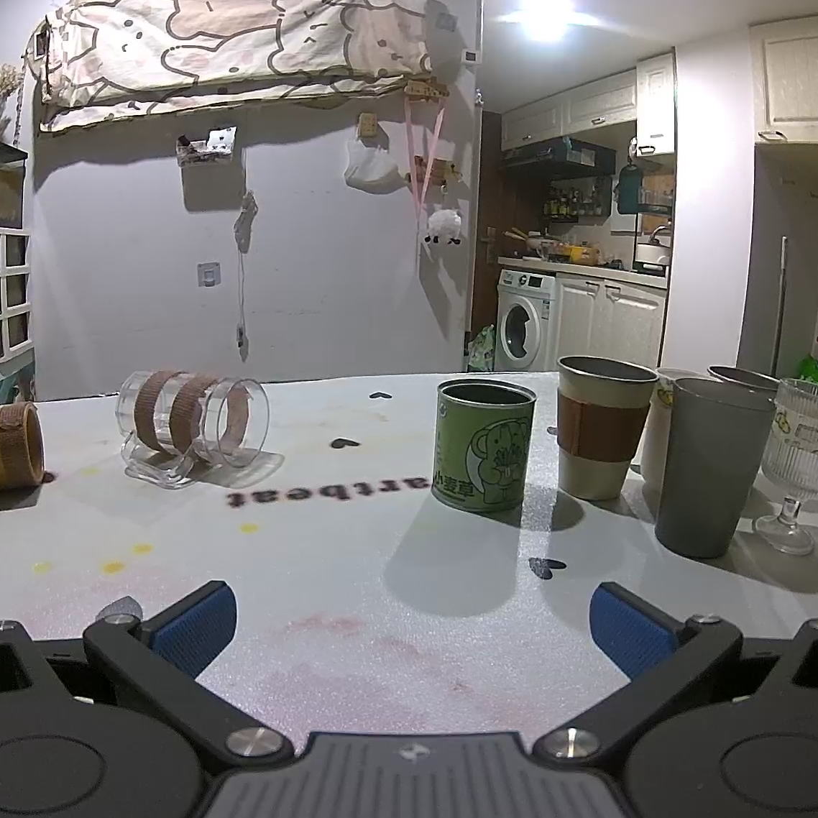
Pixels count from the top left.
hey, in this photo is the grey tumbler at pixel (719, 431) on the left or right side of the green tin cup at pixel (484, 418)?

right

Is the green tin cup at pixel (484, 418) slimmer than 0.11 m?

yep

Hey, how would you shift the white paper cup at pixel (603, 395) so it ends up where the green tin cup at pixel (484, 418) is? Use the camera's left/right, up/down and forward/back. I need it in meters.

left by 0.089; down by 0.018; back by 0.006

